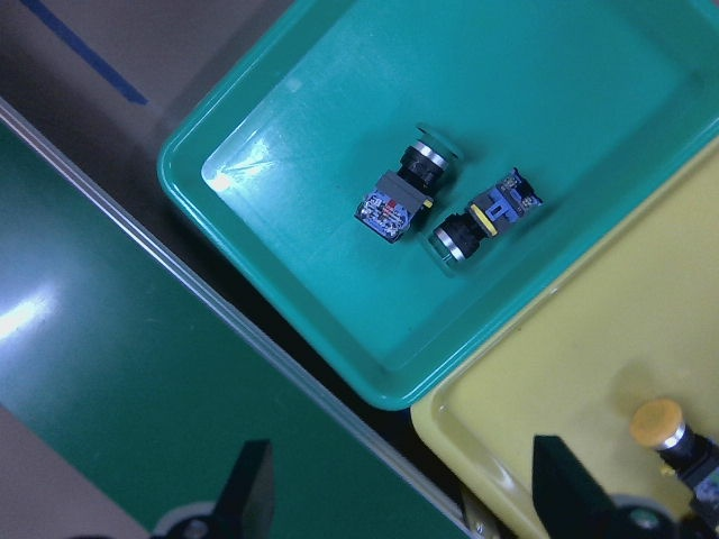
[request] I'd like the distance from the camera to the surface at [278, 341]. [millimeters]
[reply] It's 390 mm away.
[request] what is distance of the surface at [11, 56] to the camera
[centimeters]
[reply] Somewhere near 38.3 cm.
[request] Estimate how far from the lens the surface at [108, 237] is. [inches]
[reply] Somewhere near 13.0 in.
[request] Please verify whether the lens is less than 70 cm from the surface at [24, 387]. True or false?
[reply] True.
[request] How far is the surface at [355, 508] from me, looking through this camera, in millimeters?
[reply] The camera is 339 mm from the surface at [355, 508].
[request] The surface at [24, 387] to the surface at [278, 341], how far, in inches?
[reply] It comes to 6.7 in.
